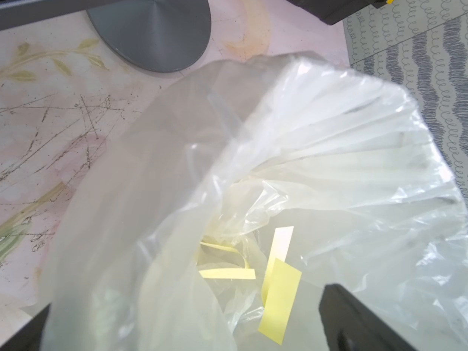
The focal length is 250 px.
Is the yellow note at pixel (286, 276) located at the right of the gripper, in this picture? yes
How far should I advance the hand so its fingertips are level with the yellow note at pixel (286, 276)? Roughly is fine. 9 centimetres or so.
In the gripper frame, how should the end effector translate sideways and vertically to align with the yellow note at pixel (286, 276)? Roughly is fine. It's 7 centimetres to the right and 9 centimetres down.
